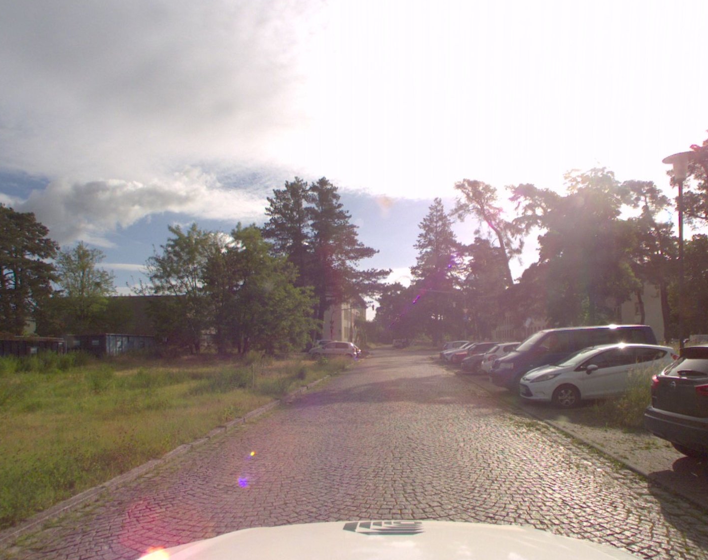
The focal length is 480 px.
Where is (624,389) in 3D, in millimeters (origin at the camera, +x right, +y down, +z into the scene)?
(6357, 2522, 10807)

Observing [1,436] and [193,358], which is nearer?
[1,436]

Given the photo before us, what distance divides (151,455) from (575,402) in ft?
30.3

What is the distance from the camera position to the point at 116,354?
30942 millimetres

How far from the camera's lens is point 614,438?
7.41 meters

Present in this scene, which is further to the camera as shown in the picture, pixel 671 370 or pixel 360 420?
pixel 360 420

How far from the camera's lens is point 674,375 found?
18.3 ft

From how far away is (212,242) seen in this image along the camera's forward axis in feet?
124

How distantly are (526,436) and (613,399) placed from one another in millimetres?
3270

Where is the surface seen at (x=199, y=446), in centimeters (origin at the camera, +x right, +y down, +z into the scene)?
(-239, 255, 733)

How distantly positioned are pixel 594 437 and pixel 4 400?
39.5 feet

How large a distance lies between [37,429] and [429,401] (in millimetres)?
8222

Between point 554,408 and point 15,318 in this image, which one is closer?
point 554,408

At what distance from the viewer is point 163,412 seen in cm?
995

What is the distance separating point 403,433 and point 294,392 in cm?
710

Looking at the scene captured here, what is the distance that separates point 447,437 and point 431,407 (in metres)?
3.80

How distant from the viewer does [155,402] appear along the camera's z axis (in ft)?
35.4

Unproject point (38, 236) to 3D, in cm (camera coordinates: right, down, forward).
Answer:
(-4251, -543, 6835)

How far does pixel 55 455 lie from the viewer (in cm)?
594

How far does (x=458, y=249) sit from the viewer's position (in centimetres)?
7864

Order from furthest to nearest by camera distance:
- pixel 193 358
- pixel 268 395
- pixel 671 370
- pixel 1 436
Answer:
pixel 193 358 > pixel 268 395 > pixel 1 436 > pixel 671 370

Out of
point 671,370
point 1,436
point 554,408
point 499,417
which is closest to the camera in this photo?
point 671,370

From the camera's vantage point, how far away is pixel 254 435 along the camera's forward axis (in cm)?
797
